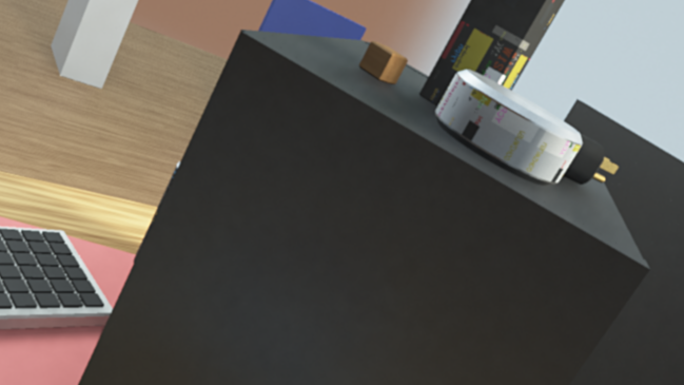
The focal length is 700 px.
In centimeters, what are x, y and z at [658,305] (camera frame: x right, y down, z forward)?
(42.2, 15.1, 91.3)

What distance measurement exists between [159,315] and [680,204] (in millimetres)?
758

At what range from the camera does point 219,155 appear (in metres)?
0.38

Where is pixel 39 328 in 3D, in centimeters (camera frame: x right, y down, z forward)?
(-24.2, 10.9, 58.3)

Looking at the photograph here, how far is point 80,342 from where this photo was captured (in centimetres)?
59.0

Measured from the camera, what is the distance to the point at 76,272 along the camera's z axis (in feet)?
2.11

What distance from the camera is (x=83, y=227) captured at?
75.3cm

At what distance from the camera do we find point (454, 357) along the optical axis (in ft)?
1.21

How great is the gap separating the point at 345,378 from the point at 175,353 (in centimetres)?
10.2

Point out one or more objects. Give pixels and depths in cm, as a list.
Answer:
- cube (383,62): 45.1 cm
- can (507,129): 37.6 cm

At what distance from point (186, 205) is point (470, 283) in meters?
0.16

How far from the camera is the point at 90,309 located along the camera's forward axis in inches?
24.03

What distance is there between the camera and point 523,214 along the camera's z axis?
1.131 feet

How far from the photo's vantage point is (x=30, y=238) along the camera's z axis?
0.66 meters

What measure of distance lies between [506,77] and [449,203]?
0.489 feet
